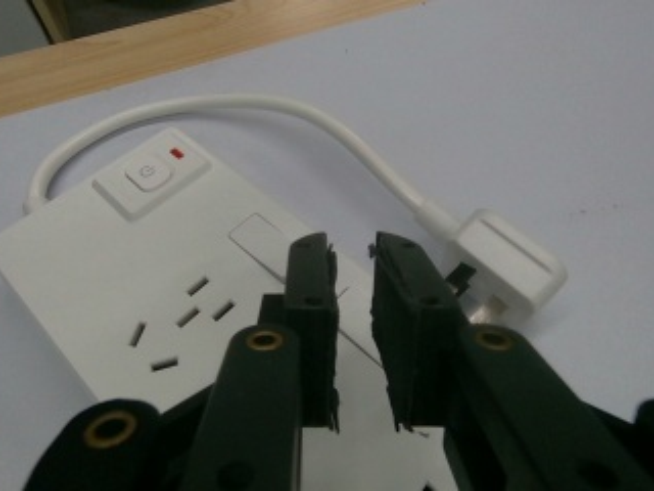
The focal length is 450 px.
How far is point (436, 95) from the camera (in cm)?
23.7
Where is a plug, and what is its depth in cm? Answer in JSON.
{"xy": [507, 279], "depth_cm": 13.9}
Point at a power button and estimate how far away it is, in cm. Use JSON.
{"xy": [150, 172], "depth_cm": 16.9}
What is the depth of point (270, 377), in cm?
6.4
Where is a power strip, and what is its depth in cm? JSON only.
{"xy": [139, 264], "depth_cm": 15.0}
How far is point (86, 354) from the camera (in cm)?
13.3
